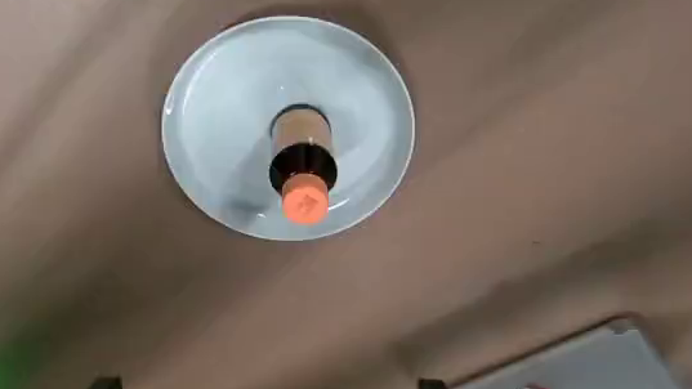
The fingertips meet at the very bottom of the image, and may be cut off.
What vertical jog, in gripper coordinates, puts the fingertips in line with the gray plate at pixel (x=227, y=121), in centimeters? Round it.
up 10 cm

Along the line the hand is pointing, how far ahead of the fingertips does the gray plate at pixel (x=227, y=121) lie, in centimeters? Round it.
23 cm

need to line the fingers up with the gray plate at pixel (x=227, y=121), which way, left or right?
left

